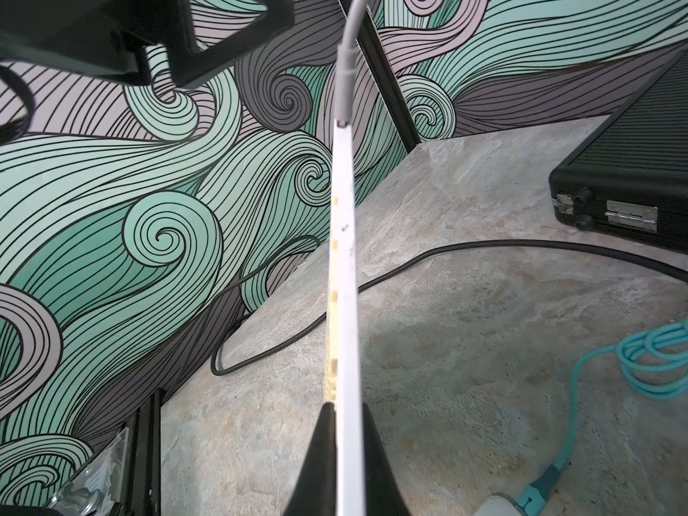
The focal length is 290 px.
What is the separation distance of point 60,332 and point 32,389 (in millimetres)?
86

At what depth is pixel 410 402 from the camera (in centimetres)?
26.1

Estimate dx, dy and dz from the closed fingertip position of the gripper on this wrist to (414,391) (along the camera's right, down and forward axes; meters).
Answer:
(0.065, 0.063, 0.171)

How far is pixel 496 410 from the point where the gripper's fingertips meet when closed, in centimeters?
18.2

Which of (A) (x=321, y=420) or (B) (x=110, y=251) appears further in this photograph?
(B) (x=110, y=251)

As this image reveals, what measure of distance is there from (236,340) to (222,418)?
0.136 meters

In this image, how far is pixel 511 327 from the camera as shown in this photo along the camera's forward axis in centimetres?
26.2

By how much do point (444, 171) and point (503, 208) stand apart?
168mm

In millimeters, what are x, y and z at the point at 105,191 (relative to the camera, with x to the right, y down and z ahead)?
(-357, -93, 428)

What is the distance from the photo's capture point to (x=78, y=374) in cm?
45.1

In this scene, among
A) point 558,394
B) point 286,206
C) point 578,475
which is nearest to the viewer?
point 578,475

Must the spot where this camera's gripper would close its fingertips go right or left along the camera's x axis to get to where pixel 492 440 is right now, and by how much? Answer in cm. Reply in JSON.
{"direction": "right", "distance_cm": 10.7}

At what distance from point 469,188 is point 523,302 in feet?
0.715

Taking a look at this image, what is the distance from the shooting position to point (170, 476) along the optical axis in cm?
35.3

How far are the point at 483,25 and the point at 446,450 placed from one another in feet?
1.832

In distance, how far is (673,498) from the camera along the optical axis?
0.508 feet

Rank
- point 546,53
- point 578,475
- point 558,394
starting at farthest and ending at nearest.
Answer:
point 546,53, point 558,394, point 578,475

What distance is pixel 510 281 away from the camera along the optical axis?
29.5 centimetres

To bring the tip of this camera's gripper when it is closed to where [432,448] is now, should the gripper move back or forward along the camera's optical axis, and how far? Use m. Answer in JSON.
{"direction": "forward", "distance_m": 0.132}

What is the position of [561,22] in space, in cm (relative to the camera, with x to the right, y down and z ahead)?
(29.7, -30.0, 39.5)

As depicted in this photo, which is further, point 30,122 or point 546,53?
point 546,53

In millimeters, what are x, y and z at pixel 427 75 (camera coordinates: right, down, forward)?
(169, -344, 584)

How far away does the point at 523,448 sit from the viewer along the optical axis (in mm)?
199

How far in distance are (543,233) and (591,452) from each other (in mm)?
200

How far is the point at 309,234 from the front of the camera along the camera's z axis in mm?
641

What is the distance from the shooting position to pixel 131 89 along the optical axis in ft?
1.386

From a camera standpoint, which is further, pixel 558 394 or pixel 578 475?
pixel 558 394
